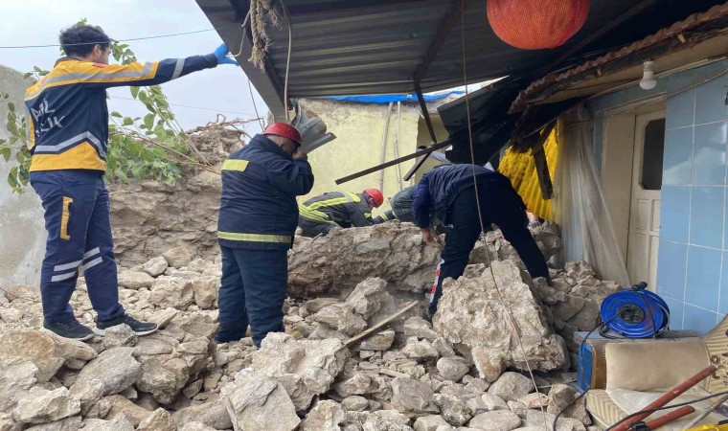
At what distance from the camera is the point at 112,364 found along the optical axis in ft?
9.27

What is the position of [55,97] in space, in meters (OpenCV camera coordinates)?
(-1.76, -0.67, 3.02)

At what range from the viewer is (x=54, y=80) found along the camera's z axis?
9.91 feet

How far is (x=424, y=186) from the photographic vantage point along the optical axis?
15.9 ft

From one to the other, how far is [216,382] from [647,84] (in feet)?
10.4

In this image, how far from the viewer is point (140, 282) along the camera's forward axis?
5090 mm

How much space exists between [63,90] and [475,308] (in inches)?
113

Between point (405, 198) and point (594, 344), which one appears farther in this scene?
point (405, 198)

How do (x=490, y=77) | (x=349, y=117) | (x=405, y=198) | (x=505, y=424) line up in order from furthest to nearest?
(x=349, y=117) > (x=405, y=198) > (x=490, y=77) > (x=505, y=424)

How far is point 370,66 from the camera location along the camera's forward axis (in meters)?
4.13

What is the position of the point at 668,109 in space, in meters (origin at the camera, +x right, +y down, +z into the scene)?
(2.06, -0.72, 3.58)

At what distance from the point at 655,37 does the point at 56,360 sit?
3.45 m

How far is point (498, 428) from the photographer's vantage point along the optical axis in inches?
106

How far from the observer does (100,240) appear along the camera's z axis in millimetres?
3230

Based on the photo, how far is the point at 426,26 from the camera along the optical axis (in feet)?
10.9

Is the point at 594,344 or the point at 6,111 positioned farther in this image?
the point at 6,111

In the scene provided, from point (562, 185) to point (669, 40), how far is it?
9.12ft

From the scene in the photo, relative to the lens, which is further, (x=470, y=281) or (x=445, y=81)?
(x=445, y=81)

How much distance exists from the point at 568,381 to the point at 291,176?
2.23m

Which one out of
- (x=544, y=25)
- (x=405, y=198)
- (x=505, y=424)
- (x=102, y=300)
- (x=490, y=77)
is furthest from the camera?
(x=405, y=198)

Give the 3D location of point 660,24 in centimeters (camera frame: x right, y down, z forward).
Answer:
(181, -117, 324)

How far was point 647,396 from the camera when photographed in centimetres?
261

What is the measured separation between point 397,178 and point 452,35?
19.8ft
